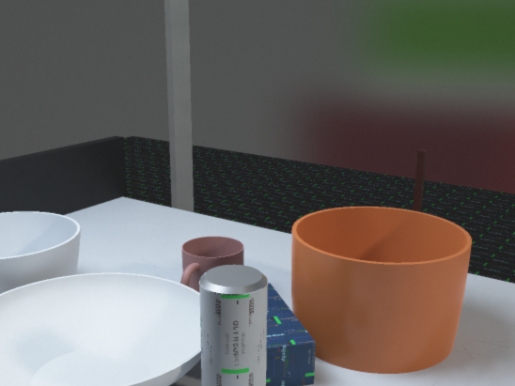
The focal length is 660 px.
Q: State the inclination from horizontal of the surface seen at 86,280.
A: 71 degrees
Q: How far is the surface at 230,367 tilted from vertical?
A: 0 degrees
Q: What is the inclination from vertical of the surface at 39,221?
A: 6 degrees
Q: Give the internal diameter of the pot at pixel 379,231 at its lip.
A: 6.7in
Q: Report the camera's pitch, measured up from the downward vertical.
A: 74 degrees
